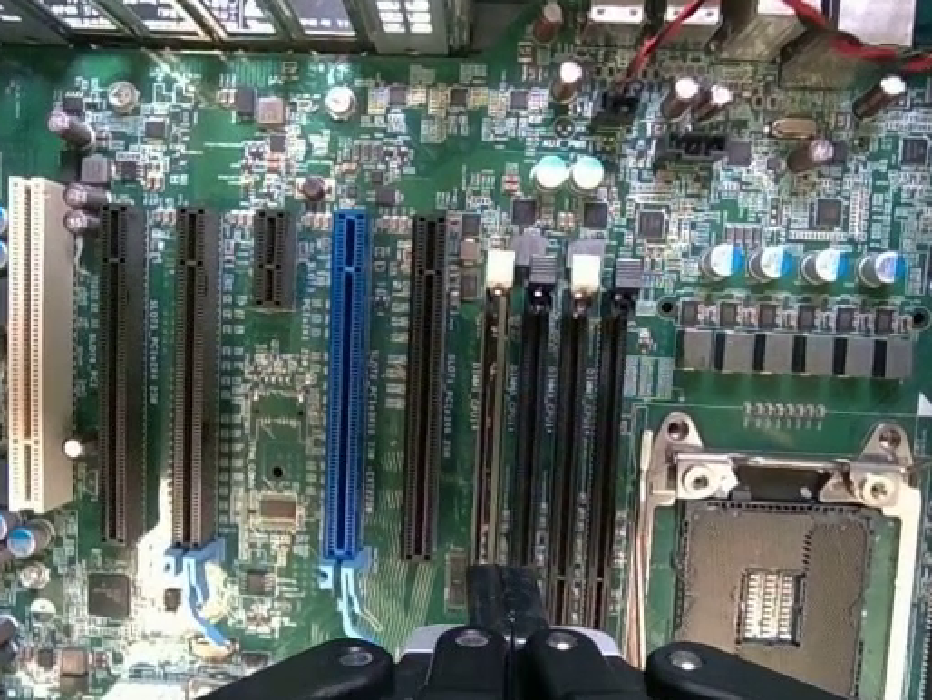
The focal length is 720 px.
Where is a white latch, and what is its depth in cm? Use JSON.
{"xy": [499, 272], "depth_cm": 16.8}
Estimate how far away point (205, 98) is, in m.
0.187
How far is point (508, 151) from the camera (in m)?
0.186
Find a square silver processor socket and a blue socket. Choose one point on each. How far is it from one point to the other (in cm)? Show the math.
Square silver processor socket: pixel (771, 577), depth ≈ 19.0 cm
Blue socket: pixel (347, 378), depth ≈ 18.6 cm
Offset across the image ≈ 12.5 cm
Depth offset = 19.0 − 18.6 = 0.4 cm
Straight-line distance = √(offset across the image² + depth offset²) = √(12.5² + 0.4²) = 12.5 cm
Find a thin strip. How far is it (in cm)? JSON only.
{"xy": [492, 414], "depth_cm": 18.8}
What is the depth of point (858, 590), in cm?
19.0
